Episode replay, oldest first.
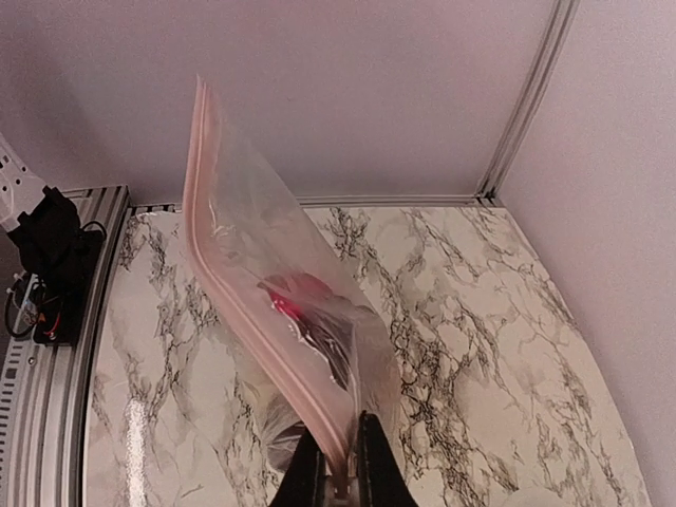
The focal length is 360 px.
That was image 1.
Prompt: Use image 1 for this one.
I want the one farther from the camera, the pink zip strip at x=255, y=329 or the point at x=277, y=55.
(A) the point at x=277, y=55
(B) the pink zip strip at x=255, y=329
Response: A

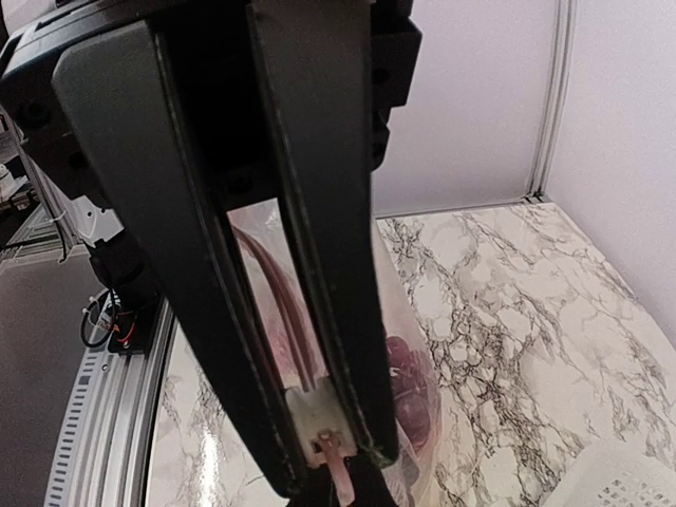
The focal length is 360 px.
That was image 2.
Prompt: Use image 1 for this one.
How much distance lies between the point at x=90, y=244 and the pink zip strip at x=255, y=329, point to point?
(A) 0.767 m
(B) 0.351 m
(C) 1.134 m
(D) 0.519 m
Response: D

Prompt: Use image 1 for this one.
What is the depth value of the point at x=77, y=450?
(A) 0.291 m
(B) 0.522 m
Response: A

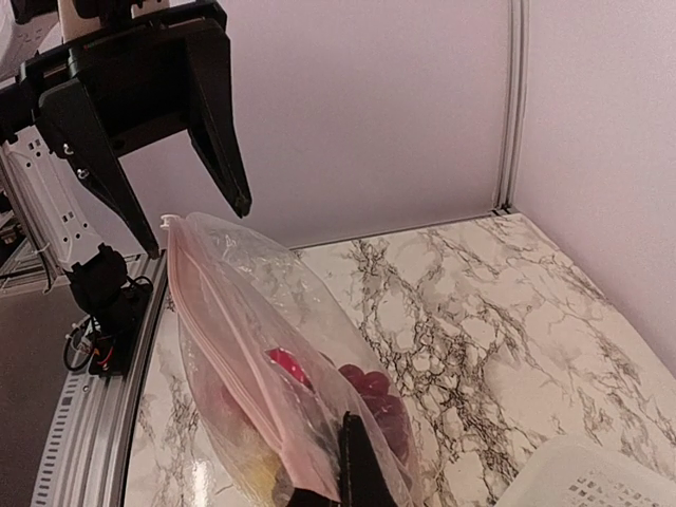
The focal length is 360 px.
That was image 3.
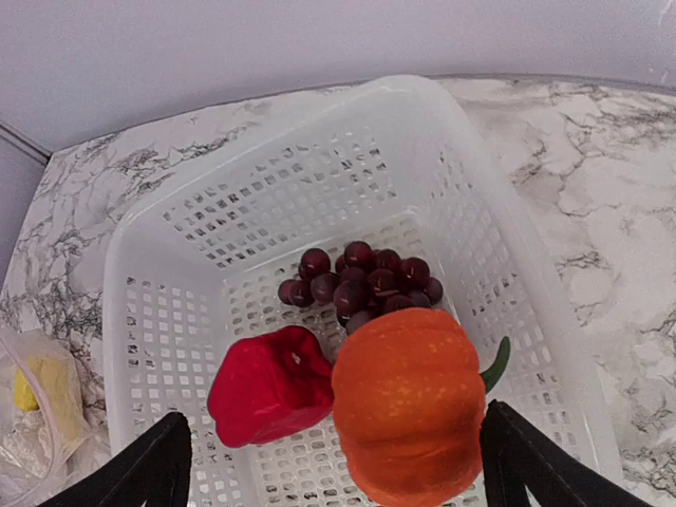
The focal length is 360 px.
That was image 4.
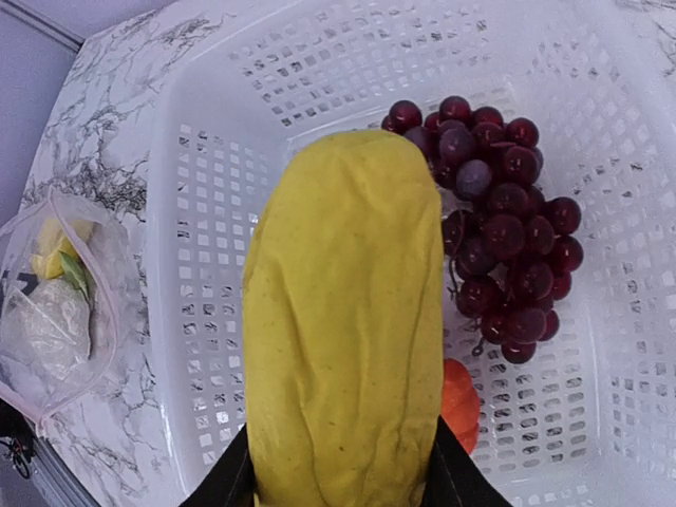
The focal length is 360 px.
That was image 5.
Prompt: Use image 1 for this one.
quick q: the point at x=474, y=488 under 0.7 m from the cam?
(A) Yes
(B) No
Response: A

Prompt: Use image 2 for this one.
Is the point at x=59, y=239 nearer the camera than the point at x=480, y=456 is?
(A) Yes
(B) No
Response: B

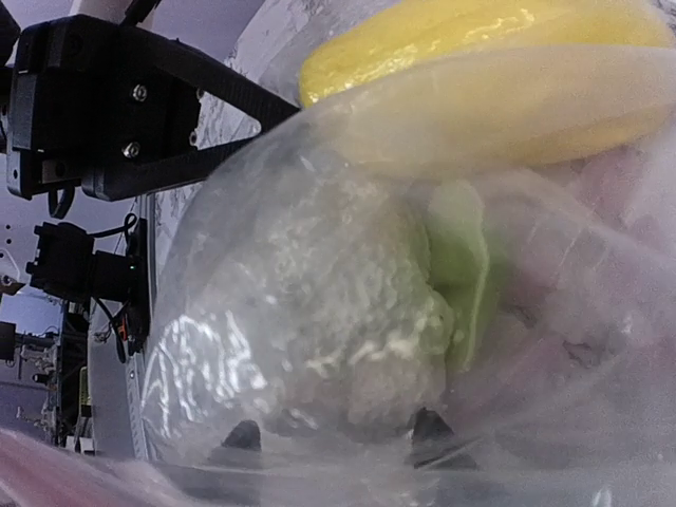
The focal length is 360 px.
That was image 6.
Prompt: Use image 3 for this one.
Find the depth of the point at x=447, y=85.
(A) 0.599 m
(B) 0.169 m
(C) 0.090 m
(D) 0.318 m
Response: A

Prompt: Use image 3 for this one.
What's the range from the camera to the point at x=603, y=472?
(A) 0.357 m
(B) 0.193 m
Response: B

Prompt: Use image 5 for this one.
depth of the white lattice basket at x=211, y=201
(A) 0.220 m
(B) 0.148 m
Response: A

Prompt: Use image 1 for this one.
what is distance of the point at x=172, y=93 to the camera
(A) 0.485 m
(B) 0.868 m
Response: A

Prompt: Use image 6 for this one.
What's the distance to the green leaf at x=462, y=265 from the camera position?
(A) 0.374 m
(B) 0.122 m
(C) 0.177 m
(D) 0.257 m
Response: B

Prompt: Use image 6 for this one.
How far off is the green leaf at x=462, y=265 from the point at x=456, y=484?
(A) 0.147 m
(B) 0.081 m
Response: B

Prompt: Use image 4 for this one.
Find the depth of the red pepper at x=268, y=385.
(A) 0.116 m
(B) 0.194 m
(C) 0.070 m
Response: B

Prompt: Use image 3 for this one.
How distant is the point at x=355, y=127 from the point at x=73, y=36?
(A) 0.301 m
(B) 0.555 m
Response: B

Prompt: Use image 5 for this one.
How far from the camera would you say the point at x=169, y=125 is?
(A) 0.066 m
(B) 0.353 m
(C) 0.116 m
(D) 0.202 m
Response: D

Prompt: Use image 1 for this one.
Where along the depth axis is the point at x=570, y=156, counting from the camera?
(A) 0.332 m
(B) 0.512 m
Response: B

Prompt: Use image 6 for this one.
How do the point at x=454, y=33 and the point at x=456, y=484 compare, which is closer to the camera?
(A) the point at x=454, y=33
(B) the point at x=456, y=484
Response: A

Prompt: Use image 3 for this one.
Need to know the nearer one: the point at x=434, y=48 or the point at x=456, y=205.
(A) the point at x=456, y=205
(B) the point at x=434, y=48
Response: B

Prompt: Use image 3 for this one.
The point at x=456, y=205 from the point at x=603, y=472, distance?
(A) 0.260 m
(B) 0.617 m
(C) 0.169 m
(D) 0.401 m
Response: B

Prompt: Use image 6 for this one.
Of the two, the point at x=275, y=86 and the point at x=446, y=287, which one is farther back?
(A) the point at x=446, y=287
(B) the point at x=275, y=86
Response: B

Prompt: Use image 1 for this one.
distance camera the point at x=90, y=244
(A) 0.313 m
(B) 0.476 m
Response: B

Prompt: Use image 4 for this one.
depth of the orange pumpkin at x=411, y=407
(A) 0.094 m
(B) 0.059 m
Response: A

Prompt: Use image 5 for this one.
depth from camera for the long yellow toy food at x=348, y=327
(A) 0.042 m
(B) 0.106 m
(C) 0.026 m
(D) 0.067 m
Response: D

